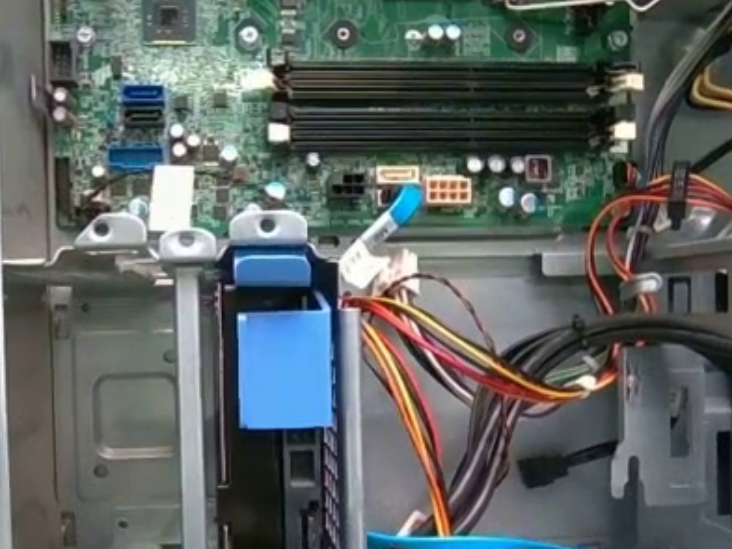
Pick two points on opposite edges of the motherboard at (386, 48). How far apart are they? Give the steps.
Physical size ~ 24.5 cm
Edge pixels: (49, 48), (628, 48)
Apparent size = 628 - 49 = 579 px
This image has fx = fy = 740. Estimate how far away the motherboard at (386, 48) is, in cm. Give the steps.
Depth = focal length * physical size / apparent size = 740 * 24.5 / 579 = 31.3 cm
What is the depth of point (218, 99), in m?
0.303
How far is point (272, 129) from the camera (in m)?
0.284
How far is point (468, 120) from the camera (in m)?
0.308
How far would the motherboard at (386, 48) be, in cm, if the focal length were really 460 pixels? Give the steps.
Depth = focal length * physical size / apparent size = 460 * 24.5 / 579 = 19.5 cm
